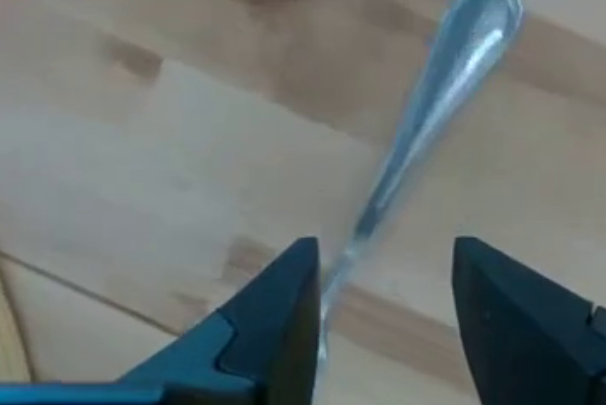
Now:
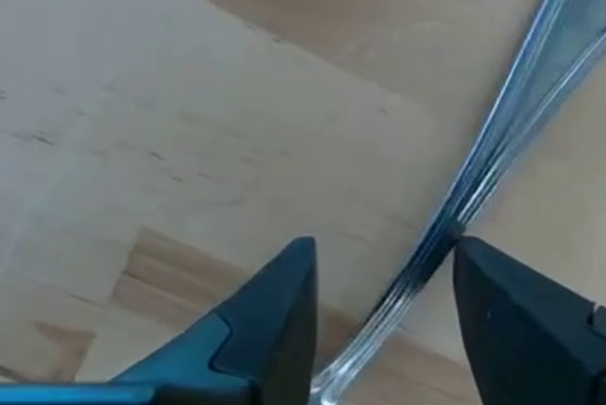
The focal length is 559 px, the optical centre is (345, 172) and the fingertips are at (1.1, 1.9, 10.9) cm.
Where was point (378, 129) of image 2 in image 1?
[359, 164]
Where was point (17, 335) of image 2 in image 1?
[162, 301]
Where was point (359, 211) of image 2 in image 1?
[350, 213]
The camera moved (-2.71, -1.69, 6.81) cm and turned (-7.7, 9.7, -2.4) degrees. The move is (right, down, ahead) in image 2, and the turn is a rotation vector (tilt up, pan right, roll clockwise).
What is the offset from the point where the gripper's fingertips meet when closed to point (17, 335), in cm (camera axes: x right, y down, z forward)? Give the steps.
In image 1: (162, 301)
Lens distortion: small
Without the rotation = (162, 301) rotated by (7.7, -9.7, 2.4) degrees = (51, 220)
Parallax in y = 220 − 335 = -115 px
Pixels from centre = 220 − 172 = 48 px
Depth = (focal length × move down − pixels from centre × move ahead) ÷ parallax = (559 × (-1.69) − 48 × 6.81) ÷ (-115) = (-944.71 − 326.88) ÷ (-115) = -1271.59 ÷ (-115) = 11.1 cm
Right of the camera = (x − centre x) × depth ÷ focal length = (17 − 345) × 11.1 ÷ 559 = -6.5 cm
Down from the camera = (y − centre y) × depth ÷ focal length = (335 − 172) × 11.1 ÷ 559 = 3.2 cm
Offset = (right, down, depth) − fingertips = (-6.5, 3.2, 11.1) − (1.1, 1.9, 10.9) = (-7.6, 1.3, 0.2) cm
Would closing now pinch that exact spot? no
